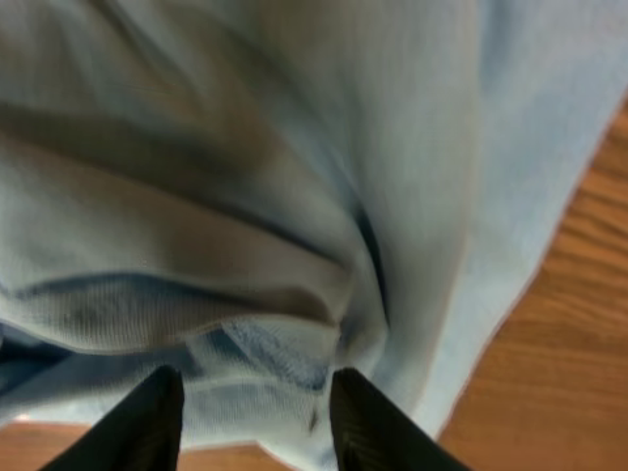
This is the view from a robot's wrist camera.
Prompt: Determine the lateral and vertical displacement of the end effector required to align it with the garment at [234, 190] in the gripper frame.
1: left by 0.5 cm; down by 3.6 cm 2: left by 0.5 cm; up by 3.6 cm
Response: 2

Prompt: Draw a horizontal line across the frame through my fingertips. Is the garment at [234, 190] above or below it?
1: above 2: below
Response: 1

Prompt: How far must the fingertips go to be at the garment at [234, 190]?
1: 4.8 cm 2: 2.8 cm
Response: 1

